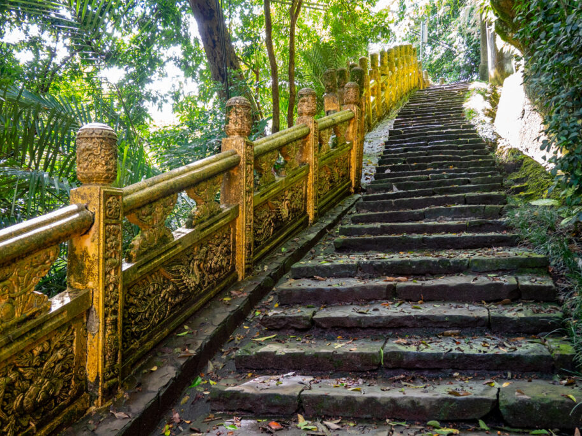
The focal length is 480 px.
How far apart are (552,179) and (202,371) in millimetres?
3243

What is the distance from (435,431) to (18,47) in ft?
26.3

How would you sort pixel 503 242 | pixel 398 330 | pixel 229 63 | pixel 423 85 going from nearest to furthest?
pixel 398 330 < pixel 503 242 < pixel 229 63 < pixel 423 85

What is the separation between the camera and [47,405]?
90.4 inches

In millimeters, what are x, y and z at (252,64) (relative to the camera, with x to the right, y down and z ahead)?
(-739, -2968, 9172)

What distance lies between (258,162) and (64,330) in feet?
7.90

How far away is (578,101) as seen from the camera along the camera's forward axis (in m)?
3.83

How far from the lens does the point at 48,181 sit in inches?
130

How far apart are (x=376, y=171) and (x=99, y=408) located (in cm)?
607

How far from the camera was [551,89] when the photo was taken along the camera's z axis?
14.0 feet

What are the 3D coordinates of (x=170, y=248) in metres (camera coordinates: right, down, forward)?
(-0.81, 0.20, 3.20)

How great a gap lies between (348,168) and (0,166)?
4.64 m

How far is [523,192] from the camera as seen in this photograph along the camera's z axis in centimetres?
549

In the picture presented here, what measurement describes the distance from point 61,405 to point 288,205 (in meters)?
3.10

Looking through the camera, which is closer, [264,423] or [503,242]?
[264,423]

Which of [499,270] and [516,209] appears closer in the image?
[499,270]

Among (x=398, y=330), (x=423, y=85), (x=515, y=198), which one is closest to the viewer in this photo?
(x=398, y=330)

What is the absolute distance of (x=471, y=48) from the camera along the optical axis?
869 inches

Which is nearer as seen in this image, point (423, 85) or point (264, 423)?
point (264, 423)

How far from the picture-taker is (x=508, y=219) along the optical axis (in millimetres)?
4807

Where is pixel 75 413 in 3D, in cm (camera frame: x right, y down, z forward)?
(-111, 100, 243)

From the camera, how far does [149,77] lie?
7662 millimetres

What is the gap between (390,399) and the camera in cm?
261
